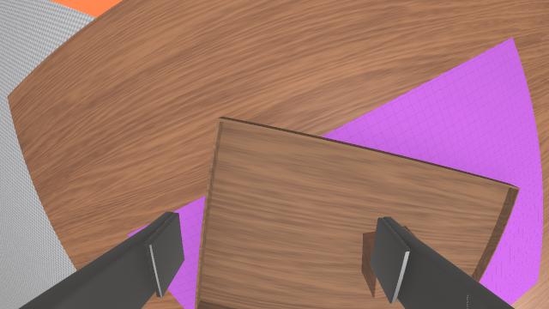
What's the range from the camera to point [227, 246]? 23.1 centimetres, roughly.
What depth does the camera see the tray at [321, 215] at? I'd say 22.3 centimetres.
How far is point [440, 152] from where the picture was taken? Roughly 21.3 centimetres from the viewpoint.
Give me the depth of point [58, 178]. That's 22.7 centimetres.
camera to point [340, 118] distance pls 21.0 centimetres.
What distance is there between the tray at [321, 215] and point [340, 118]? 8.3 centimetres or so.
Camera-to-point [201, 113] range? I'd say 21.1 centimetres.
